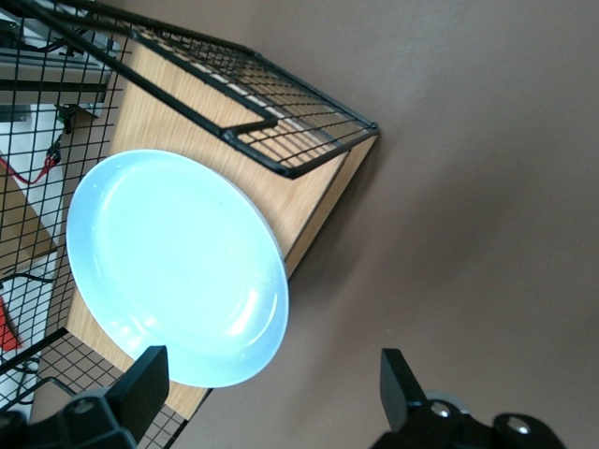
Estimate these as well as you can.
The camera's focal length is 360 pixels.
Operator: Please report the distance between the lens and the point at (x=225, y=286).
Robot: About 26.6 centimeters
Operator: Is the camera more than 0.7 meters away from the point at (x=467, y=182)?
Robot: No
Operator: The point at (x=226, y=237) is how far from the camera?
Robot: About 25.1 centimeters
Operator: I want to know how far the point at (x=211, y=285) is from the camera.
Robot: About 27.0 centimeters
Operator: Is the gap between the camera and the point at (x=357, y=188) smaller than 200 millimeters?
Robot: No
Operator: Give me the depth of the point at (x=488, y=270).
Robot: About 36.5 centimeters
